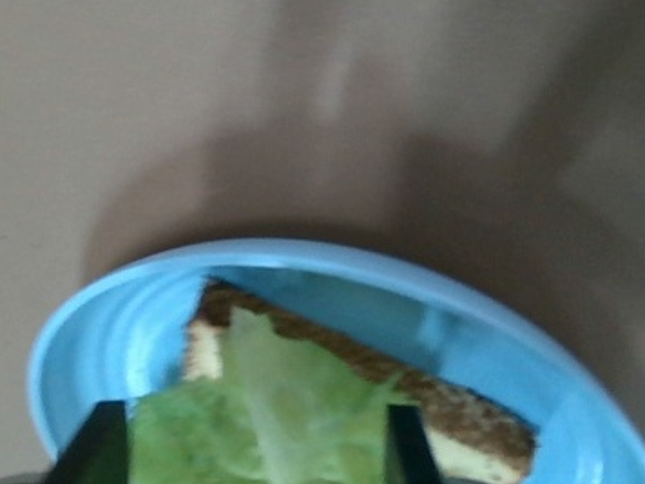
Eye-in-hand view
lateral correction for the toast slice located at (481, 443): right
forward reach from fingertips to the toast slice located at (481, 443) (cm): 2.9
